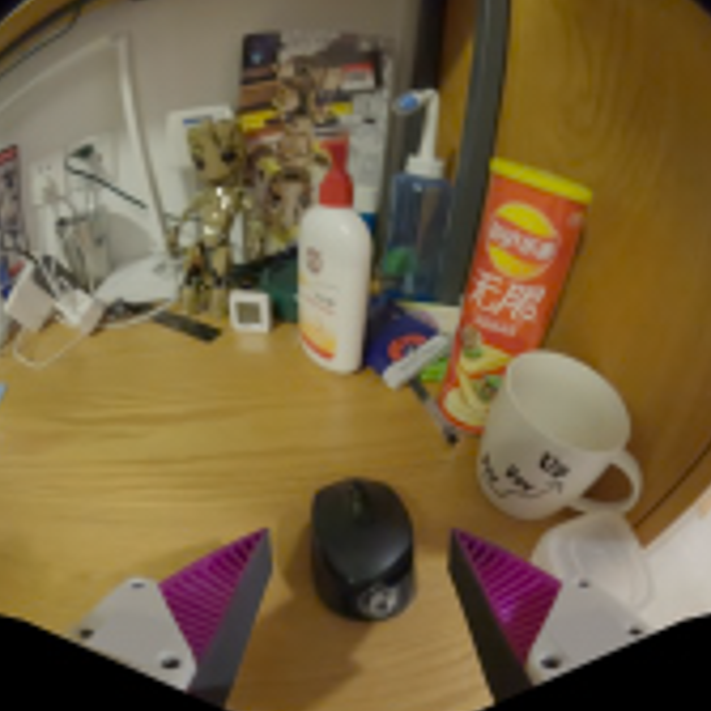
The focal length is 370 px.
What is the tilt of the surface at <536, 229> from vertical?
approx. 1 deg
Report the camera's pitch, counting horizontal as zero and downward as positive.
approx. 37 deg
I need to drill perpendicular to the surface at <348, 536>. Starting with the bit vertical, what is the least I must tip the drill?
approx. 12 deg
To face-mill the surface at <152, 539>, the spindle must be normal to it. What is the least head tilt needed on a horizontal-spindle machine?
approx. 90 deg
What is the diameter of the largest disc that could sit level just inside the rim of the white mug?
approx. 86 millimetres
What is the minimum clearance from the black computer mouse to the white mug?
approx. 68 millimetres
